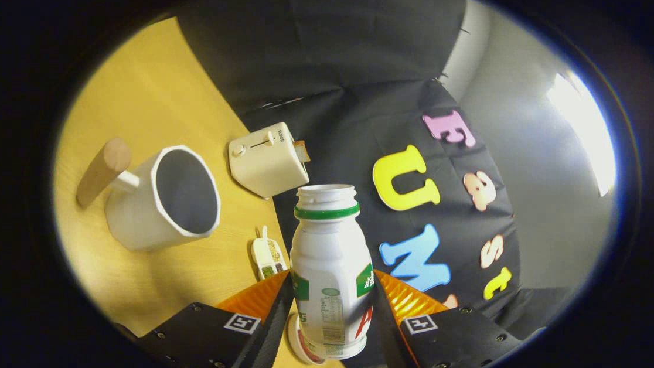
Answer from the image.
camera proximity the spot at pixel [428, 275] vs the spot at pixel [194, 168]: spot at pixel [194, 168]
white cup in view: Yes
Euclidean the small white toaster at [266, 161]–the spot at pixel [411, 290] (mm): 426
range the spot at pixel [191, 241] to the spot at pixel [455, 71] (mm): 2945
